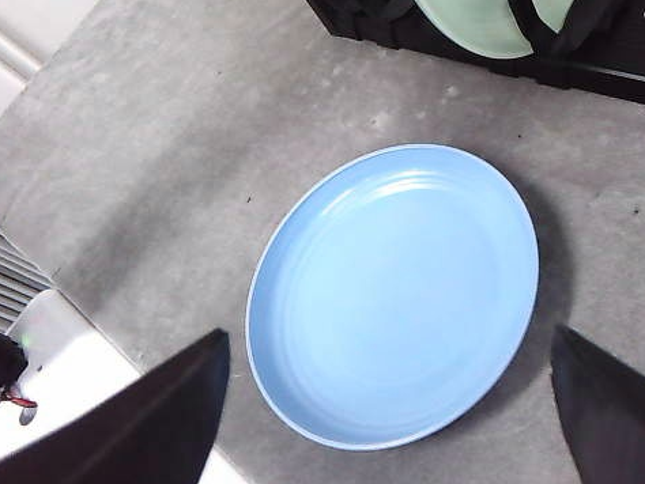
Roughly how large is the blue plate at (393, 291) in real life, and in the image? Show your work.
True size: about 19.5 cm
Opposite edges: (305, 437), (479, 158)
Apparent size = sqrt((479 - 305)^2 + (437 - 158)^2) = 329 px
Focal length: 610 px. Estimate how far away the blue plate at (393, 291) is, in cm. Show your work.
Distance = focal length * true size / apparent size = 610 * 19.5 / 329 = 36.2 cm
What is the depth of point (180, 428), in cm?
9.9
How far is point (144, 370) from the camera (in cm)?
46.5
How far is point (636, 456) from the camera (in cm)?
8.7
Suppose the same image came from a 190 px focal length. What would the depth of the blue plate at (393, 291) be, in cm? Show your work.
Distance = focal length * true size / apparent size = 190 * 19.5 / 329 = 11.3 cm
